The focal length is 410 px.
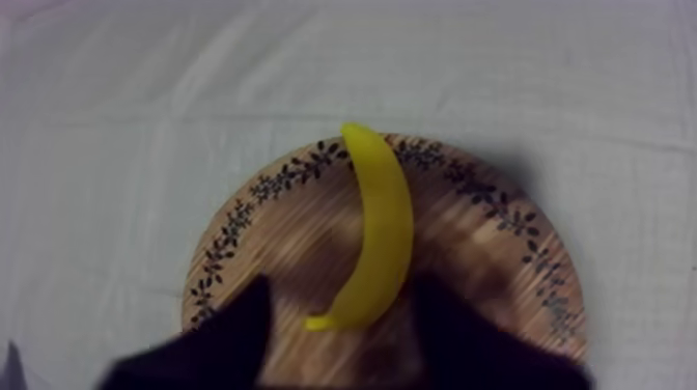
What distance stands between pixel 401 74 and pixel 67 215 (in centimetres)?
36.7

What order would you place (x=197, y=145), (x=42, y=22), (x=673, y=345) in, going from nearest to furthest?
(x=673, y=345), (x=197, y=145), (x=42, y=22)

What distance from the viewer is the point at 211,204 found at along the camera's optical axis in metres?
0.31

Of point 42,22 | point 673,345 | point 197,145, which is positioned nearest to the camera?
point 673,345

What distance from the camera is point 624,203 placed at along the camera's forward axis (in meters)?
0.25

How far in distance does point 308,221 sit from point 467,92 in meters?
0.15

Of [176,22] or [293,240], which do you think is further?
[176,22]

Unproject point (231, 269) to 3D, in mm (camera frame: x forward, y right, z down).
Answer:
(298, -99, 56)

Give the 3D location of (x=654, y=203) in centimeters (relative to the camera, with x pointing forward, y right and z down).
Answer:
(24.5, 22.2, 0.5)

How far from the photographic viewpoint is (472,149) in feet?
0.92

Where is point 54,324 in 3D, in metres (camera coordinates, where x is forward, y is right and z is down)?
(0.332, -0.335, 0.140)

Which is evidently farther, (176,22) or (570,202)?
(176,22)

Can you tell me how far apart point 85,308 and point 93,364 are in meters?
0.06

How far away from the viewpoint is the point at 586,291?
24.7 centimetres

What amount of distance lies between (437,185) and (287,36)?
0.18 metres

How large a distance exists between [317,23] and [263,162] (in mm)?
130

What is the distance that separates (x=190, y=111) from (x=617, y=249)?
1.209 feet

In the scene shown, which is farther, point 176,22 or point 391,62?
point 176,22

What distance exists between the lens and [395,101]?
29.8 cm

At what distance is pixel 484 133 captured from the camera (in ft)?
0.92

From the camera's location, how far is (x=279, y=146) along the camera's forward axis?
0.31 metres

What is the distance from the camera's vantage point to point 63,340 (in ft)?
1.07

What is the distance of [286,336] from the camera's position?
28.3 cm
